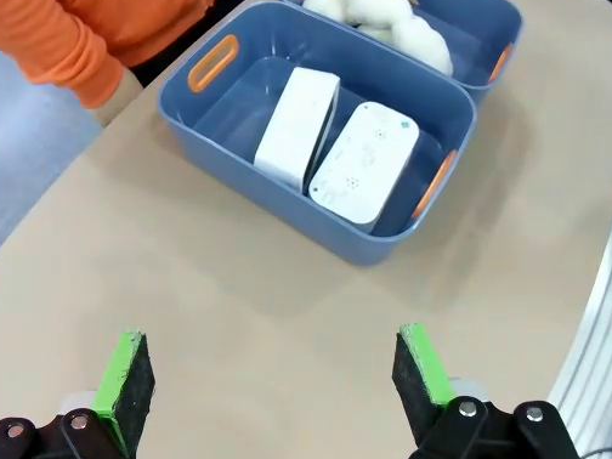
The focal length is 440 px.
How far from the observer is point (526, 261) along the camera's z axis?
45.2 centimetres

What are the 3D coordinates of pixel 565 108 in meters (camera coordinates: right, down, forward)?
(0.373, -0.169, 0.539)

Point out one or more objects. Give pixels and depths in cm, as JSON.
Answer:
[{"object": "flat clock", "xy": [366, 163], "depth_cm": 41.7}, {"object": "standing clock", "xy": [298, 129], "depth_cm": 40.4}]

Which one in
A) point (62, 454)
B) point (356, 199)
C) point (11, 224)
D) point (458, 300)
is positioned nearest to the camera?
point (62, 454)

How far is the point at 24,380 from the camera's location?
37.9 centimetres

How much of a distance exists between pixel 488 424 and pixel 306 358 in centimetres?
32.2

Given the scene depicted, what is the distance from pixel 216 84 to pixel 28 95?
159.7 centimetres

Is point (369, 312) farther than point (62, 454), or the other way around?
point (369, 312)

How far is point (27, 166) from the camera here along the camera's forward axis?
4.740 ft

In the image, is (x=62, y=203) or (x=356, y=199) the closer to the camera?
(x=356, y=199)

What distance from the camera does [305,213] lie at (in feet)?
1.279

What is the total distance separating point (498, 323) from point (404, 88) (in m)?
0.270

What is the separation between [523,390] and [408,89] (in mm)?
344

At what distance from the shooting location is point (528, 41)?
1.921 feet

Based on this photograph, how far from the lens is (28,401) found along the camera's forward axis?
0.371m

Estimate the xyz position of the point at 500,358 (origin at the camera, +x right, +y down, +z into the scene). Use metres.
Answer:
(0.202, 0.133, 0.412)

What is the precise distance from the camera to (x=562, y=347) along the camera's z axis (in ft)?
1.367

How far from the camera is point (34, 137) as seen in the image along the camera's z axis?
1.496 metres
